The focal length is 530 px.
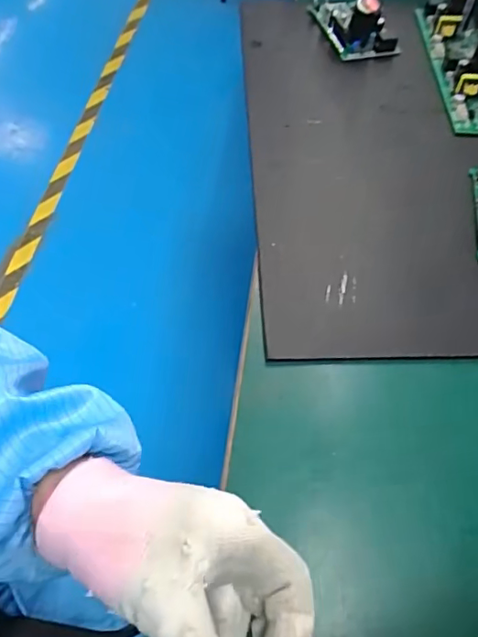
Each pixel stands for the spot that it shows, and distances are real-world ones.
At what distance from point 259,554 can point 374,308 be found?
0.757 ft

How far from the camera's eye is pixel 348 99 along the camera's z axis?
562mm

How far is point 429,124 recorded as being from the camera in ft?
1.76

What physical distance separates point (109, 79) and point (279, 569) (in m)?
1.68

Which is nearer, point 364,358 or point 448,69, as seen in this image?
point 364,358

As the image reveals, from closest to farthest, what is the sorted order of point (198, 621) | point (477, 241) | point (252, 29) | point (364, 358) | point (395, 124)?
point (198, 621) → point (364, 358) → point (477, 241) → point (395, 124) → point (252, 29)

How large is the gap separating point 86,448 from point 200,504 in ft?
0.20

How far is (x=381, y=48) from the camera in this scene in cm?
58.9

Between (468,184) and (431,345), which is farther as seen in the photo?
(468,184)

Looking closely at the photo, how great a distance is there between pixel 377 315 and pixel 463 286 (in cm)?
7.8

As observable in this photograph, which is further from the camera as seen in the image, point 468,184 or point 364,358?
point 468,184

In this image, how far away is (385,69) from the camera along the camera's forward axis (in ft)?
1.93

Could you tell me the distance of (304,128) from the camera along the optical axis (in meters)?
0.53

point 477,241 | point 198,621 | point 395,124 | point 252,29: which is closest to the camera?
point 198,621

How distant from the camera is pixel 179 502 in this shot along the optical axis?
0.25 m

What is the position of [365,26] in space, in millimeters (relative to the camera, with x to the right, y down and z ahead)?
(137, -313, 584)

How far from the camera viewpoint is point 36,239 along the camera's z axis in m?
1.34

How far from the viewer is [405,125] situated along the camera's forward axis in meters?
0.53

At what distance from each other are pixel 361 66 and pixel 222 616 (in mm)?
556

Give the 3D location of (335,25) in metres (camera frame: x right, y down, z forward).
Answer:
(0.110, -0.335, 0.620)

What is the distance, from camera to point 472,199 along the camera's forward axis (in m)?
0.48

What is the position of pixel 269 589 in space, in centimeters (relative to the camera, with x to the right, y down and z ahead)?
(1.4, 12.1, 23.3)

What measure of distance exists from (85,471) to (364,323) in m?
0.24
